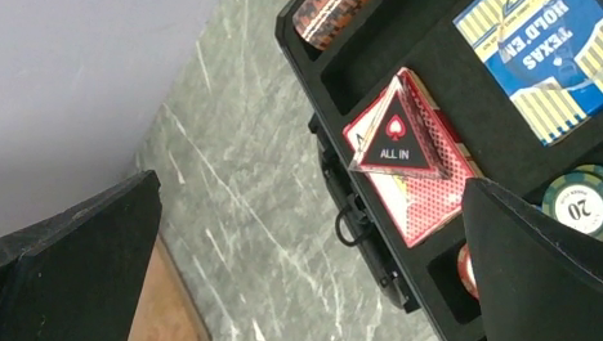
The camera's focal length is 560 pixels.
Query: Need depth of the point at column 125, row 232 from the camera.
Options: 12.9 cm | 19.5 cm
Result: 12.9 cm
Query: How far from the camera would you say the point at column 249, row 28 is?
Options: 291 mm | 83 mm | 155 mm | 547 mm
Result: 547 mm
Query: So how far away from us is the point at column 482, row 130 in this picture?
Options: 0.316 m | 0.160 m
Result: 0.316 m
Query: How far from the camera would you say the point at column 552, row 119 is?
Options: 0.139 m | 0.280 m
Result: 0.280 m
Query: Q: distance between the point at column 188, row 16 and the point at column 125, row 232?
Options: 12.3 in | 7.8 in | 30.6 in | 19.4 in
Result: 19.4 in
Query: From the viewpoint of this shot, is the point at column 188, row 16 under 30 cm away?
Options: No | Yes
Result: No
